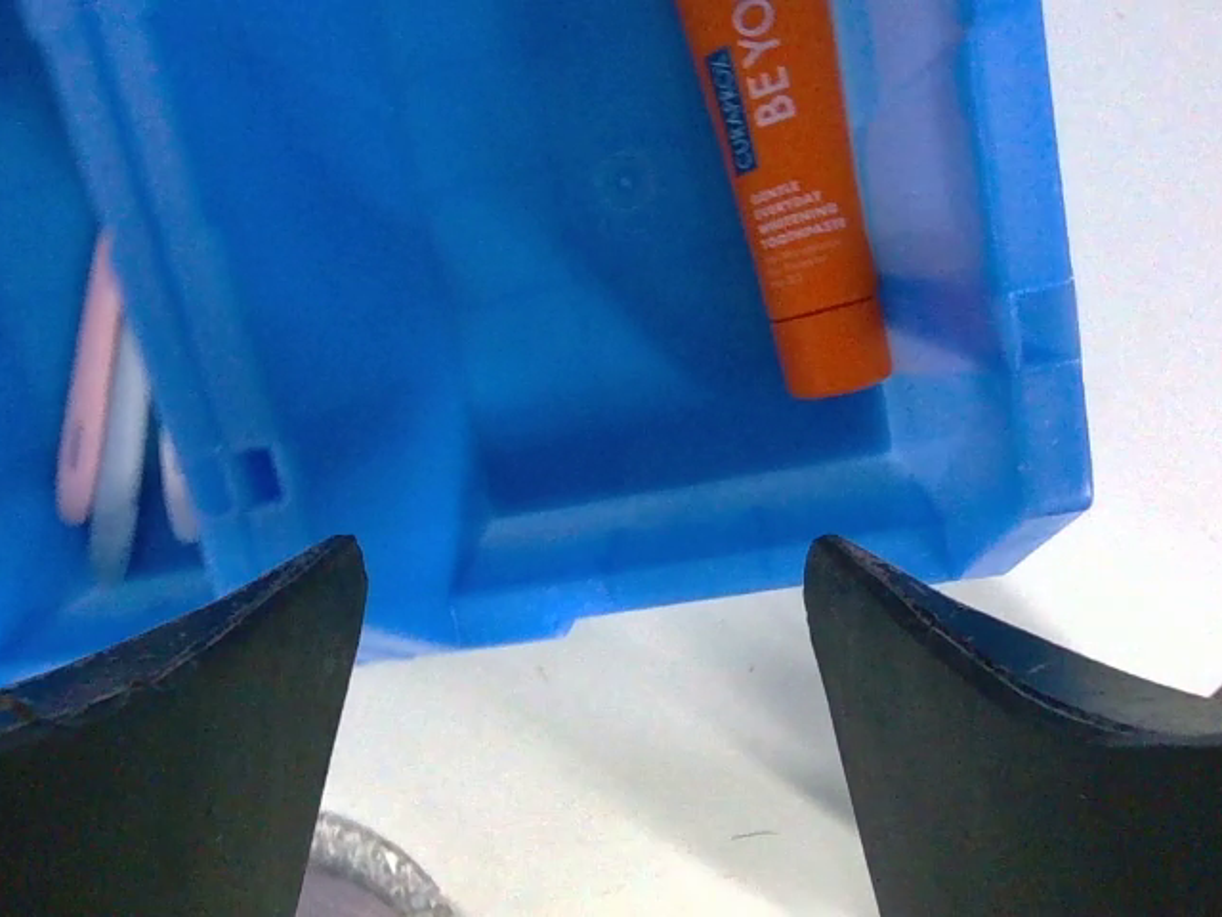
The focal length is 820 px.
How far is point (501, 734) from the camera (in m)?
0.284
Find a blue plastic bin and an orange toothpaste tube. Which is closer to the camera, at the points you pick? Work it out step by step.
Blue plastic bin: at (401, 182), depth: about 23.9 cm
Orange toothpaste tube: at (760, 39), depth: about 20.5 cm
Depths: 20.5 < 23.9
Closer to the camera: orange toothpaste tube
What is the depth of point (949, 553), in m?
0.193
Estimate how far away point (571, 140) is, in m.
0.235
